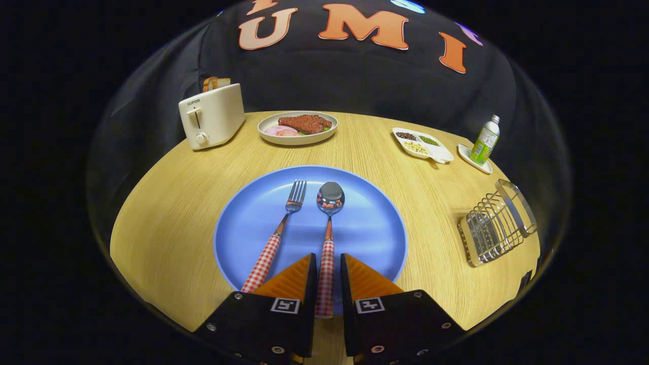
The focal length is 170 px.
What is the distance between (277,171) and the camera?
0.211 m

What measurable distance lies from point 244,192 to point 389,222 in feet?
0.584

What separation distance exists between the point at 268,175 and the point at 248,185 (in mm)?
31

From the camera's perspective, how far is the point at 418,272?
0.467ft

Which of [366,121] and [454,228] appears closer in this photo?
[454,228]

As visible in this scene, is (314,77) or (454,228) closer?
(454,228)

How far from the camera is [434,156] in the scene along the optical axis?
1.073 ft

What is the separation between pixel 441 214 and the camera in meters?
0.211

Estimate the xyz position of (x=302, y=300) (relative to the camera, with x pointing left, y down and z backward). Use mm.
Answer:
(14, 71, -72)

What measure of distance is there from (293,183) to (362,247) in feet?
0.429

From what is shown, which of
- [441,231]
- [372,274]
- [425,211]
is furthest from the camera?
[425,211]

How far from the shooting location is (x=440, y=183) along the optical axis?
26.9cm

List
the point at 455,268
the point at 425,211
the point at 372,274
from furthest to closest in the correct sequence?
1. the point at 425,211
2. the point at 455,268
3. the point at 372,274

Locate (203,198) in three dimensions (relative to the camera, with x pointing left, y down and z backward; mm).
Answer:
(198, 16, -208)

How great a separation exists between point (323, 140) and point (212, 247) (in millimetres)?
320

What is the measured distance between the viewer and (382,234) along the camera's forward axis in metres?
0.174

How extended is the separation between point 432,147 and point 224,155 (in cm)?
49.9

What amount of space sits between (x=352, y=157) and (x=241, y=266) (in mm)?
276

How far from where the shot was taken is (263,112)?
0.527 m

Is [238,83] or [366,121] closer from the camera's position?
[238,83]

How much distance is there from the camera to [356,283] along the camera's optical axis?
9.2 centimetres

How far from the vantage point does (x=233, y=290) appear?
11.5cm

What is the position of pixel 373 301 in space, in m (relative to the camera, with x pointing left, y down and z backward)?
(-0.023, 0.066, -0.063)
